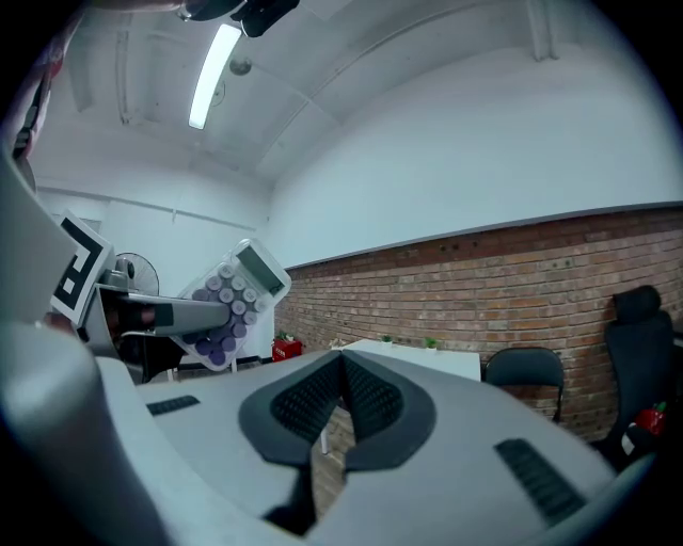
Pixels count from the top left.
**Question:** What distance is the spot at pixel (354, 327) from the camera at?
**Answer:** 50 in.

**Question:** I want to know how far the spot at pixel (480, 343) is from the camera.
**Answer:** 26 in.

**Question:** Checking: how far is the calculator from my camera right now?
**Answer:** 6 in.

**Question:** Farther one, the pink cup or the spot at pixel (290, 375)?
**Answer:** Pink cup not found.

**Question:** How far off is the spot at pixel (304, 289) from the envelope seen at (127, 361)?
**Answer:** Not in frame.

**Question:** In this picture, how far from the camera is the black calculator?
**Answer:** Not in view.

